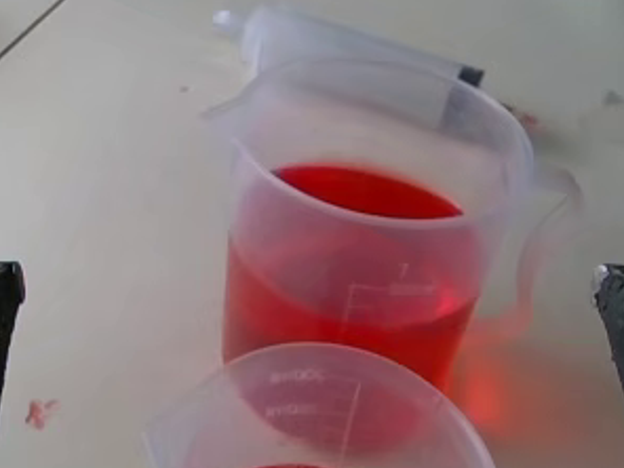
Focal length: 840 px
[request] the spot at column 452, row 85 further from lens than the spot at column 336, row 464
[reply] Yep
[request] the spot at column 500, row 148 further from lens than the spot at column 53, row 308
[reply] Nope
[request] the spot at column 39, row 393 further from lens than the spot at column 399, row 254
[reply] Yep
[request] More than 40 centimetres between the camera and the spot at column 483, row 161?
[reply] Nope
